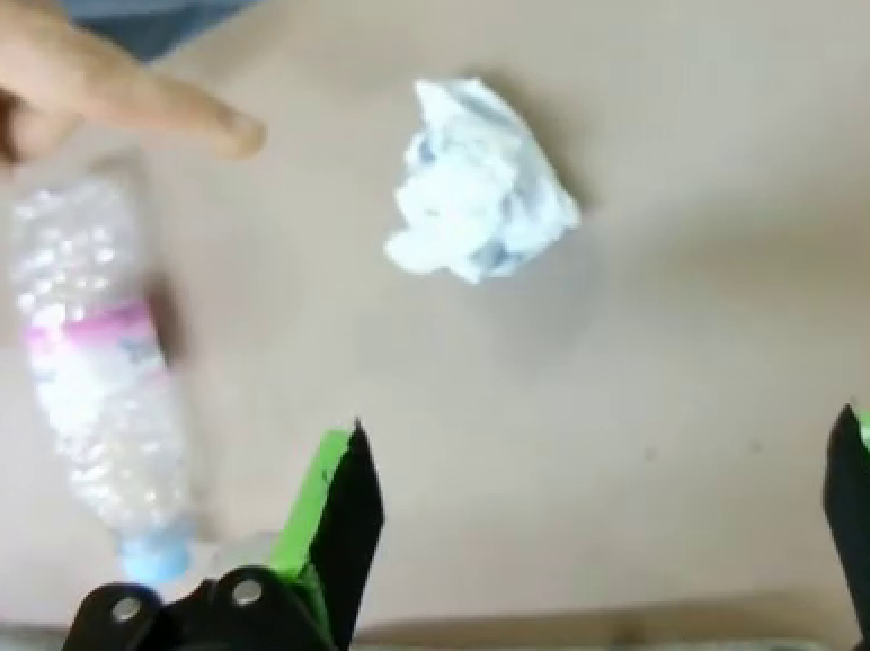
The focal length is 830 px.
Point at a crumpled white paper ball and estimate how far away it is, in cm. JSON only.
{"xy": [476, 181], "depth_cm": 20.8}
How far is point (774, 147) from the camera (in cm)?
21.9
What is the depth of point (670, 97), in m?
0.228
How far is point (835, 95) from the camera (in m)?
0.211
